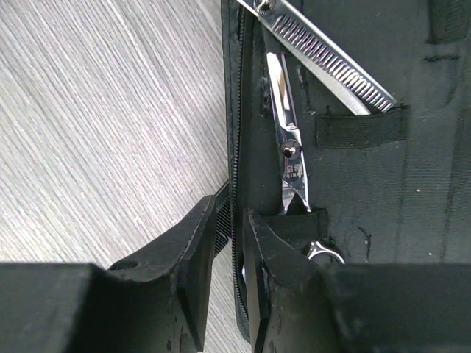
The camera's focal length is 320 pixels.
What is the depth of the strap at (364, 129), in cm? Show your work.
True size ≈ 4.2 cm
Edges: (316, 135), (407, 124)
Apparent size = √((407 - 316)² + (135 - 124)²) = 92 px
Distance = focal length · true size / apparent size = 320 · 4.2 / 92 = 14.6 cm
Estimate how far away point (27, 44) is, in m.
0.157
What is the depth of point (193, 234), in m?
0.105
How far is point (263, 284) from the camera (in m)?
0.064
